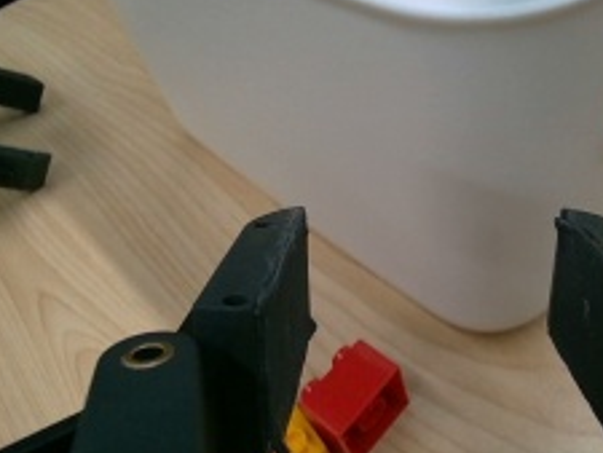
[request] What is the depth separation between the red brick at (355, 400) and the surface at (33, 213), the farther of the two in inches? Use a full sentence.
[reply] The difference in camera distance, the surface at (33, 213) minus the red brick at (355, 400), is 6.2 inches.
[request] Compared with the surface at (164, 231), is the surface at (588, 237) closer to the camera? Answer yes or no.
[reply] Yes
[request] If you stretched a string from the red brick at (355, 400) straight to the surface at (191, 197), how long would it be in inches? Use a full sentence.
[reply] The segment joining the red brick at (355, 400) and the surface at (191, 197) has a length of 6.6 inches.
